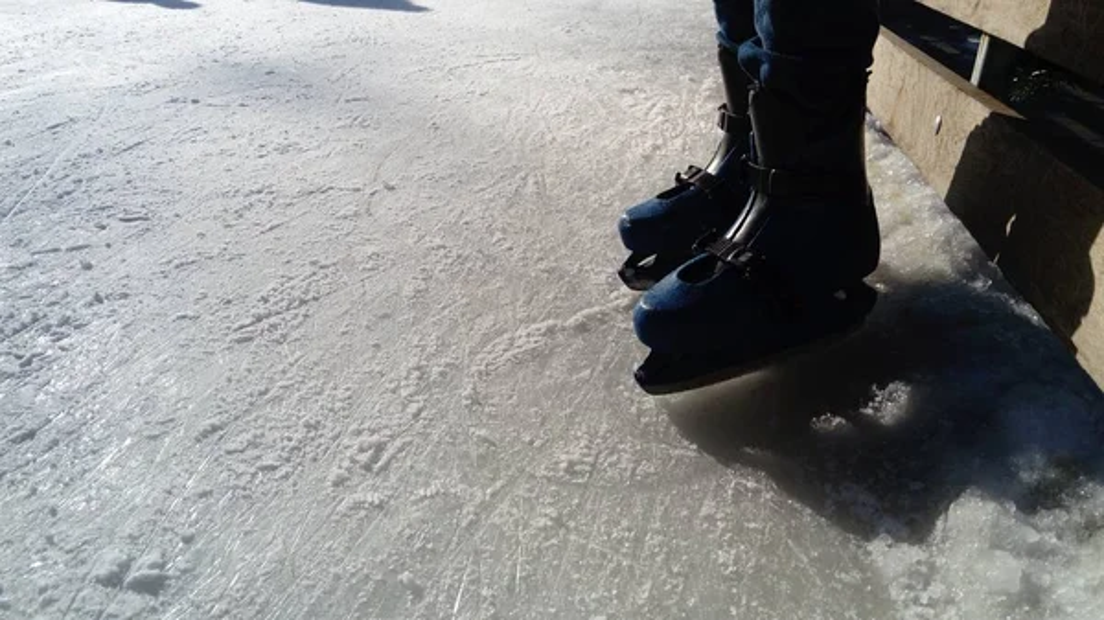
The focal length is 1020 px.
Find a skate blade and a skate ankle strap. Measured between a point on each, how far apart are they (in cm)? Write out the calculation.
Skate blade: at (733, 363), depth ≈ 99.4 cm
Skate ankle strap: at (803, 183), depth ≈ 100.9 cm
Difference across the image ≈ 19.1 cm
Depth difference = 100.9 − 99.4 = 1.5 cm
Distance = √(difference across the image² + depth difference²) = √(19.1² + 1.5²) = 19.2 cm
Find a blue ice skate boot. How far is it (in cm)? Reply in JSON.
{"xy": [773, 254], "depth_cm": 101.1}
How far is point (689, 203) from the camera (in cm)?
120.1
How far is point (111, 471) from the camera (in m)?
0.99
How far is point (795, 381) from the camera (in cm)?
106.1
